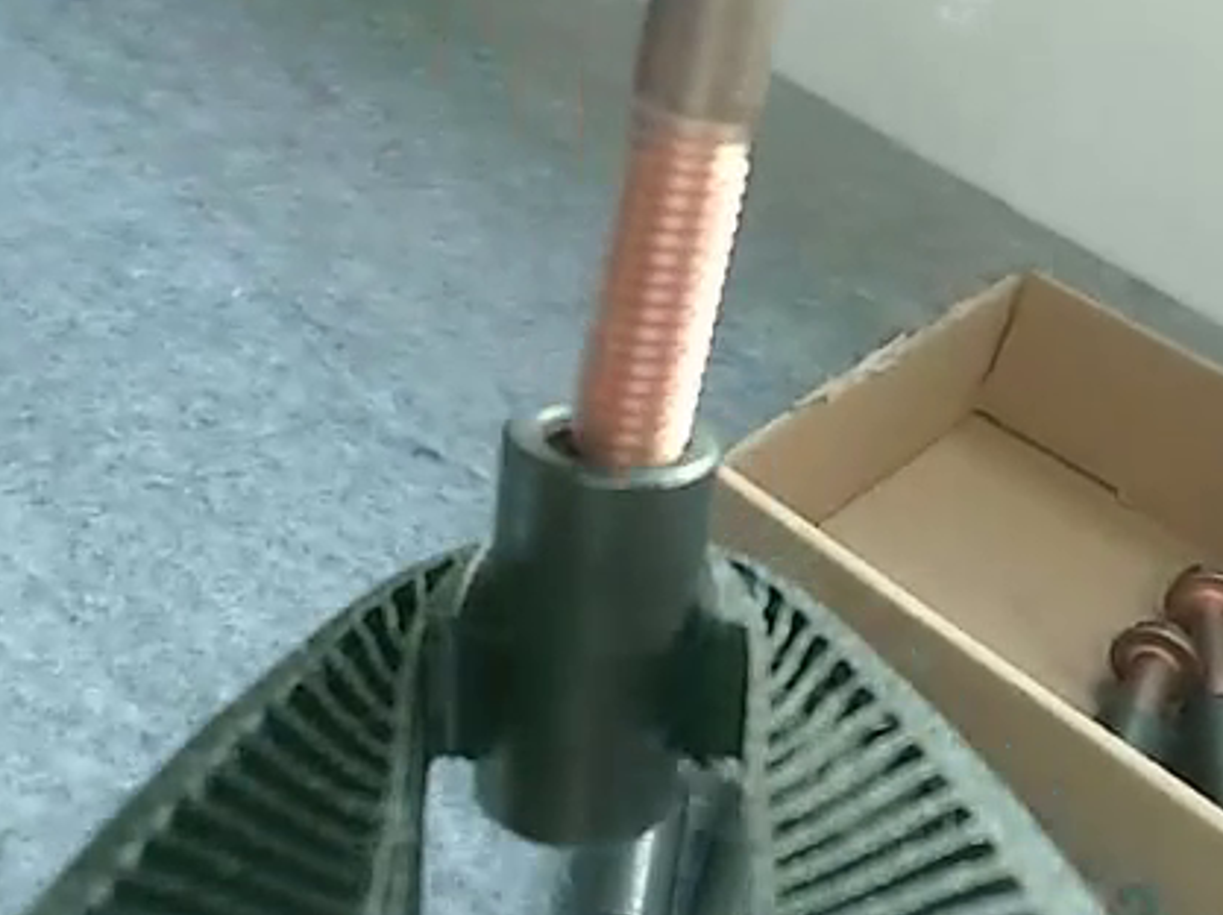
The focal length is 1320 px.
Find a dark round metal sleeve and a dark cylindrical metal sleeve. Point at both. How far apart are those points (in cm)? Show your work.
Dark round metal sleeve: pixel (620, 884), depth: about 23.6 cm
Dark cylindrical metal sleeve: pixel (582, 596), depth: about 10.3 cm
Offset in the image plane: about 7.8 cm
Depth offset = 23.6 - 10.3 = 13.3 cm
Total distance = sqrt(offset in the image plane^2 + depth offset^2) = sqrt(7.8^2 + 13.3^2) = 15.4 cm
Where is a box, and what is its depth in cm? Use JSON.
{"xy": [992, 494], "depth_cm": 37.4}
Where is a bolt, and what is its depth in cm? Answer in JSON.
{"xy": [1206, 602], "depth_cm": 33.0}
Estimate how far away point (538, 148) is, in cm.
51.2
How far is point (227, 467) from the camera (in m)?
0.328
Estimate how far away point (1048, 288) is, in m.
0.377
